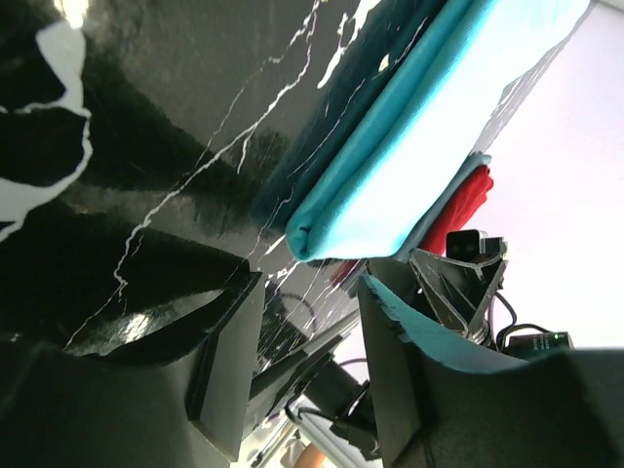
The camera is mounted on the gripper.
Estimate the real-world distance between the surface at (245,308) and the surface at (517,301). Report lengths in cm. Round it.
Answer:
72 cm.
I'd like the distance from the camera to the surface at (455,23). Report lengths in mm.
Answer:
128 mm.
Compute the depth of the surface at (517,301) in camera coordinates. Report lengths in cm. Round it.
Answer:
71 cm.
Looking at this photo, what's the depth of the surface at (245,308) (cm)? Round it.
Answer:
12 cm.
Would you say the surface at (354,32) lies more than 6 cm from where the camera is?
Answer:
Yes.
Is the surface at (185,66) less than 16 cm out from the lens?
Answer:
Yes.
